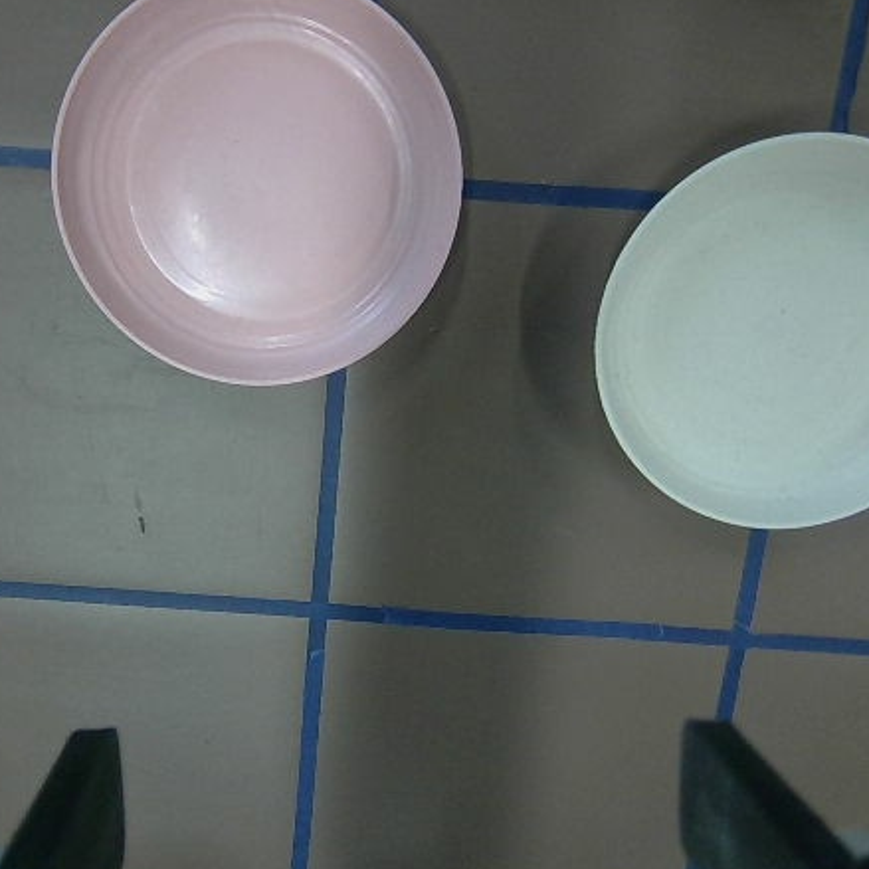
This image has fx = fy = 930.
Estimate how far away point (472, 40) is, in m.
0.45
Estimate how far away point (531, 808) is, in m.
0.55
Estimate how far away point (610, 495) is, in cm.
50.4
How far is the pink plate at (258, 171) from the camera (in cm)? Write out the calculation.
Actual size ≈ 20.0 cm
Edges: (50, 175), (462, 175)
Apparent size = 462 − 50 = 412 px
Distance = focal length × actual size ÷ apparent size = 930 × 20.0 ÷ 412 = 45.1 cm
